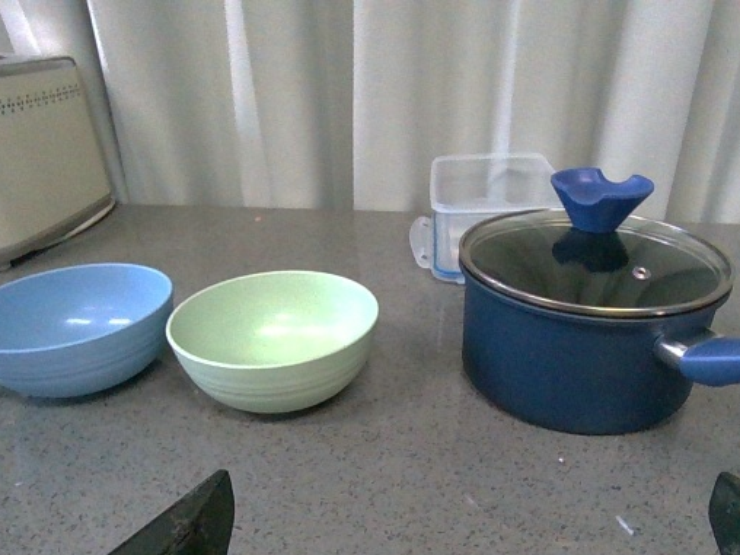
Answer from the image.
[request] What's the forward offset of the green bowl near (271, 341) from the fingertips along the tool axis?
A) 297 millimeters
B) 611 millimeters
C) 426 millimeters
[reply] A
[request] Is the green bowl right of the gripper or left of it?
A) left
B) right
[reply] A
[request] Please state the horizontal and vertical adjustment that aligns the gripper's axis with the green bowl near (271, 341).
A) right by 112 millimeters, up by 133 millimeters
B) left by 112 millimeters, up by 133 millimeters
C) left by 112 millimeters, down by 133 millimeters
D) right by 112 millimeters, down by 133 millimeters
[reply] C
